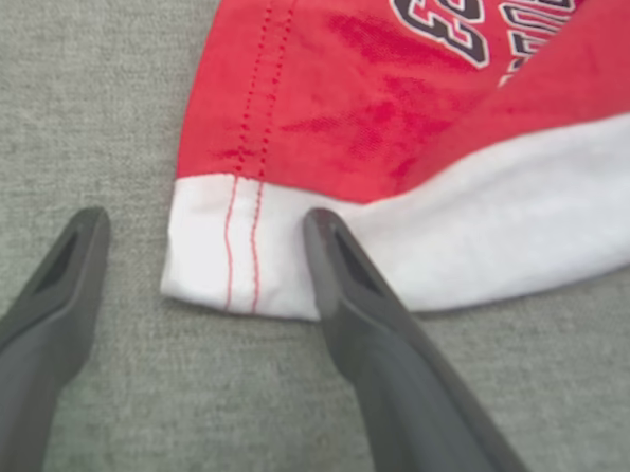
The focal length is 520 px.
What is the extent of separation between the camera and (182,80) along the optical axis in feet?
0.40

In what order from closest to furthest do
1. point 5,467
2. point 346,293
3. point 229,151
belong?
point 5,467 < point 346,293 < point 229,151

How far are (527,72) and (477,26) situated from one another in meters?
0.03

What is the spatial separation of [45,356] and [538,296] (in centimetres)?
9.8

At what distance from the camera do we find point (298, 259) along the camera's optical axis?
0.345 ft

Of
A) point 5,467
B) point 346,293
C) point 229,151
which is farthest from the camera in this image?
point 229,151

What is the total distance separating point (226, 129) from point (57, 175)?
3.8 cm

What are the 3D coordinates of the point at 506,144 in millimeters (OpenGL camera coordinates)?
(40, 19, -116)

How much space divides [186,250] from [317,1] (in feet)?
0.23

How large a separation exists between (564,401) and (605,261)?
31 mm

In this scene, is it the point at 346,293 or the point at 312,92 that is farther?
the point at 312,92

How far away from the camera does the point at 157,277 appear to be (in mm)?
100

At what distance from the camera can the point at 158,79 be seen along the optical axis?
0.12m

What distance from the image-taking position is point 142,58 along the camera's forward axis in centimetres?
12.3

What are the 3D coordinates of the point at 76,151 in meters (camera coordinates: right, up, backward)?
(-0.052, 0.018, -0.107)

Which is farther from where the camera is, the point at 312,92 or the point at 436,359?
the point at 312,92

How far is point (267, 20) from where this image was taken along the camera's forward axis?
0.393ft

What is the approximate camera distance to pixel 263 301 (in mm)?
101

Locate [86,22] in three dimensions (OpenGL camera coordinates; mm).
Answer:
(-59, 56, -124)

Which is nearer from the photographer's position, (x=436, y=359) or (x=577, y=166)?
(x=436, y=359)

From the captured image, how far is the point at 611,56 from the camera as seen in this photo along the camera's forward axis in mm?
122

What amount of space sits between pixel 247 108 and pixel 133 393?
0.205 feet

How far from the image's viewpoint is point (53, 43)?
0.390 ft
